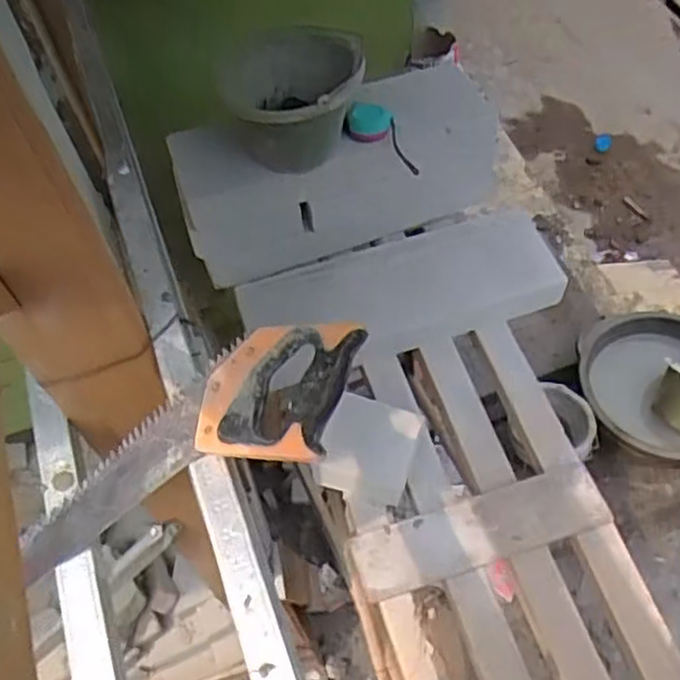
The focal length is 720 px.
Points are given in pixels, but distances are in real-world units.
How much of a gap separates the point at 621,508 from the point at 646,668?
1404mm

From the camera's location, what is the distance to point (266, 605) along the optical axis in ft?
1.819

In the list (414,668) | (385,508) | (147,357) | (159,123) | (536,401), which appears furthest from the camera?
(159,123)

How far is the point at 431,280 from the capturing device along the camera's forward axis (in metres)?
1.384

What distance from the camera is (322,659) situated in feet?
7.091

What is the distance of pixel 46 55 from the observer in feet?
2.309

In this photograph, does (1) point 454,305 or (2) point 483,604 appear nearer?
(2) point 483,604

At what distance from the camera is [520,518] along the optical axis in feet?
3.864

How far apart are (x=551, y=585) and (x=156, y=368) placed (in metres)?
0.758

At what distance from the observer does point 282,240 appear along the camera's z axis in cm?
138.4

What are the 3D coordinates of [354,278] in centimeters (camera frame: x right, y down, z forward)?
(2.7, -11.6, 136.2)

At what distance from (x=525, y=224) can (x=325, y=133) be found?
1.758 feet

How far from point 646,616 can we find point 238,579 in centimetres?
81.7

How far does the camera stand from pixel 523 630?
3.608ft

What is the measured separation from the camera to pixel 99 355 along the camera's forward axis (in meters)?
0.654

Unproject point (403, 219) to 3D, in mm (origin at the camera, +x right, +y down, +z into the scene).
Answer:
(127, -240, 1427)

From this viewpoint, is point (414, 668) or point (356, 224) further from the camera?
point (356, 224)

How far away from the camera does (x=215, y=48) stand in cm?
116.0

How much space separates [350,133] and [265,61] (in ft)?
0.639

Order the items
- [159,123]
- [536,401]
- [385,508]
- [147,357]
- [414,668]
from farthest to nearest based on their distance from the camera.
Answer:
[159,123]
[536,401]
[385,508]
[414,668]
[147,357]

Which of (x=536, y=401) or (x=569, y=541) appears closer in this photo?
(x=569, y=541)

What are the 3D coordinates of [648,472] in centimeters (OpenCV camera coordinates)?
(105.0, 45.1, 245.5)

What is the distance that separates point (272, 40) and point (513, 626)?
992 millimetres
